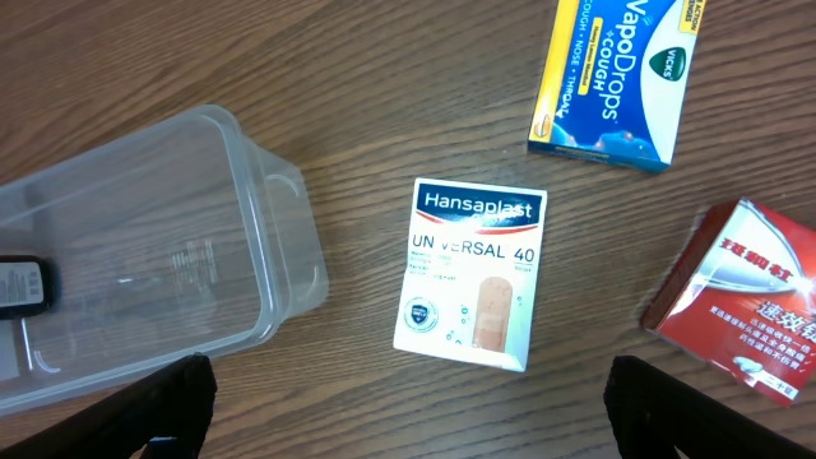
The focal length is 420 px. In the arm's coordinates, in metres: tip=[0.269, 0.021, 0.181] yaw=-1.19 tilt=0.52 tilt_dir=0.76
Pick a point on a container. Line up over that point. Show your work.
Container: at (274, 256)
Where the gripper would land: (460, 300)
Error right in the image ~ -0.091 m
Error up in the image ~ 0.026 m
Image right, in the arm's axes = (cos(yaw), sin(yaw)) = (cos(-1.19), sin(-1.19)) = (0.372, -0.928)
Image up, in the arm's axes = (-sin(yaw), cos(yaw)) = (0.928, 0.372)
Move = error right * image right + error up * image up = -0.091 * (0.372, -0.928) + 0.026 * (0.928, 0.372) = (-0.010, 0.094) m
Target = tip + move = (0.269, 0.021) + (-0.010, 0.094) = (0.259, 0.115) m
Length of the move = sqrt((-0.010)**2 + 0.094**2) = 0.095 m
Lined up to begin with (within 0.02 m)? 0.095 >= 0.02, so no
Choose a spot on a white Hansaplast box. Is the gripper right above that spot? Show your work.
White Hansaplast box: at (472, 273)
Where the gripper would land: (460, 300)
Error right in the image ~ 0.007 m
Error up in the image ~ 0.015 m
Image right, in the arm's axes = (cos(yaw), sin(yaw)) = (cos(-1.19), sin(-1.19)) = (0.372, -0.928)
Image up, in the arm's axes = (-sin(yaw), cos(yaw)) = (0.928, 0.372)
Move = error right * image right + error up * image up = 0.007 * (0.372, -0.928) + 0.015 * (0.928, 0.372) = (0.017, -0.001) m
Target = tip + move = (0.269, 0.021) + (0.017, -0.001) = (0.286, 0.020) m
Length of the move = sqrt(0.017**2 + (-0.001)**2) = 0.017 m
Lined up (within 0.02 m)? 0.017 < 0.02, so yes
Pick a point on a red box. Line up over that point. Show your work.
Red box: at (746, 300)
Where the gripper would land: (460, 300)
Error right in the image ~ 0.150 m
Error up in the image ~ 0.004 m
Image right, in the arm's axes = (cos(yaw), sin(yaw)) = (cos(-1.19), sin(-1.19)) = (0.372, -0.928)
Image up, in the arm's axes = (-sin(yaw), cos(yaw)) = (0.928, 0.372)
Move = error right * image right + error up * image up = 0.150 * (0.372, -0.928) + 0.004 * (0.928, 0.372) = (0.060, -0.138) m
Target = tip + move = (0.269, 0.021) + (0.060, -0.138) = (0.329, -0.117) m
Length of the move = sqrt(0.060**2 + (-0.138)**2) = 0.150 m
Lined up to begin with (within 0.02 m)? 0.150 >= 0.02, so no
